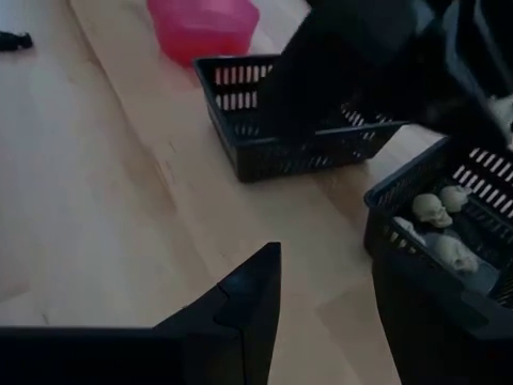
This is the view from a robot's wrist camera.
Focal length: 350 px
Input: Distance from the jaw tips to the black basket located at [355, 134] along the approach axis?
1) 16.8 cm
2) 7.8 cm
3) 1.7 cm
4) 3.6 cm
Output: 1)
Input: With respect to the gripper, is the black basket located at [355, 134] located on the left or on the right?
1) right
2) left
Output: 1)
